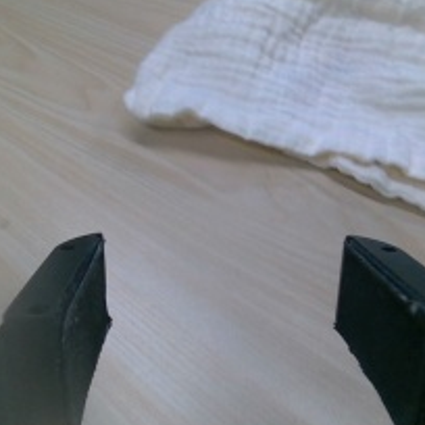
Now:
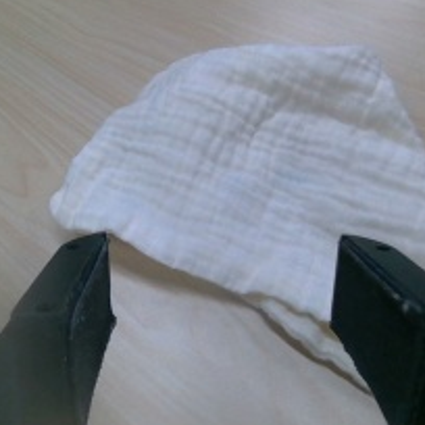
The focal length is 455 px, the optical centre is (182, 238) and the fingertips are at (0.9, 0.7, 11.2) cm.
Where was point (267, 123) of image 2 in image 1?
[313, 27]
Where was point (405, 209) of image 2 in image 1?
out of view
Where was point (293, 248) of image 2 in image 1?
[350, 121]
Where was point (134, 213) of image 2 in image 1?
[205, 100]
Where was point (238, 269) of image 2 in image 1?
[305, 136]
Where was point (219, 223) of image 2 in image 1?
[283, 104]
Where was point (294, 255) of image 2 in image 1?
[352, 125]
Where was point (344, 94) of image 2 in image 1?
out of view
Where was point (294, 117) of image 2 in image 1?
[337, 21]
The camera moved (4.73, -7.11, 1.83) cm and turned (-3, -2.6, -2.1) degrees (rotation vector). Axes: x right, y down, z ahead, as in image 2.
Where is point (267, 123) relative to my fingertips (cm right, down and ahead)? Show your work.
Match in image 1: (313, 27)
Lens distortion: small
Corrected for the turn = (313, 27) rotated by (3, 2.6, 2.1) degrees = (348, -1)
Shift in y = -1 − 123 = -124 px
Pixels from centre = -1 − 238 = -239 px
Depth = (focal length × move down − pixels from centre × move ahead) / shift = (455 × (-7.11) − (-239) × 1.83) / (-124) = (-3235.05 − (-437.37)) / (-124) = -2797.68 / (-124) = 22.6 cm
Right of the camera = (x − centre x) × depth / focal length = (267 − 182) × 22.6 / 455 = 4.2 cm
Down from the camera = (y − centre y) × depth / focal length = (123 − 238) × 22.6 / 455 = -5.7 cm
Offset = (right, down, depth) − fingertips = (4.2, -5.7, 22.6) − (0.9, 0.7, 11.2) = (3.3, -6.4, 11.4) cm
Between the fingers? no
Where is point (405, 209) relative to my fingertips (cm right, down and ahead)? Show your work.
Match in image 1: out of view, so can't triangulate
Depth ≈ 19.2 cm
Right of the camera = (x − centre x) × depth / focal length = (405 − 182) × 19.2 / 455 = 9.4 cm
Down from the camera = (y − centre y) × depth / focal length = (209 − 238) × 19.2 / 455 = -1.2 cm
Offset = (right, down, depth) − fingertips = (9.4, -1.2, 19.2) − (0.9, 0.7, 11.2) = (8.5, -1.9, 8.0) cm
Between the fingers? no
